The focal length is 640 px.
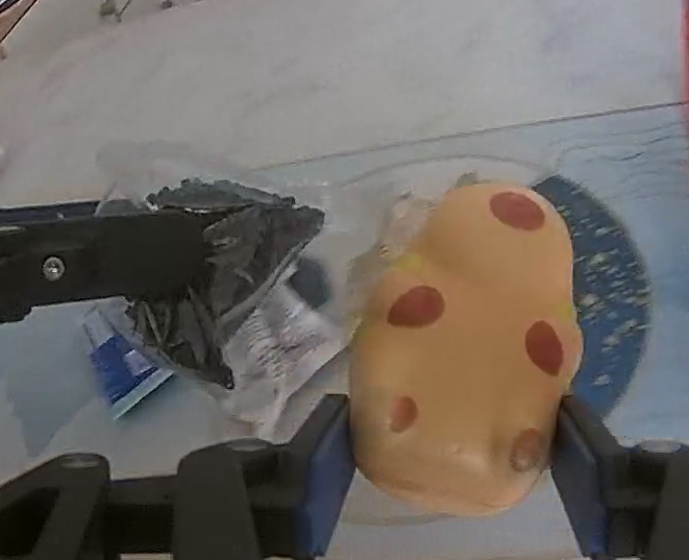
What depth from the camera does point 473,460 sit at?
116mm

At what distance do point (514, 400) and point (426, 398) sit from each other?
0.052 ft

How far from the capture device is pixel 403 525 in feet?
0.949

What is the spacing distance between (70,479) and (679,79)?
410mm

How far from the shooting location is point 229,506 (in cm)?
8.4

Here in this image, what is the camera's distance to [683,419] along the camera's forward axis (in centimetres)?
25.2

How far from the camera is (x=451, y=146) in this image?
1.378ft

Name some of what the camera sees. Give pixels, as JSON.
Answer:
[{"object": "pale table", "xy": [370, 41]}]

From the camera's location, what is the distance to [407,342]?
0.123 m

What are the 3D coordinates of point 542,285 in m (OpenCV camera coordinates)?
(0.038, 0.001, 0.126)

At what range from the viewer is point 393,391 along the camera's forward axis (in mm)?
121

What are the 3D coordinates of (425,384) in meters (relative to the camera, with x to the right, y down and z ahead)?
(0.014, 0.019, 0.120)

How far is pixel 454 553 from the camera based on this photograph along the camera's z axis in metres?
0.270
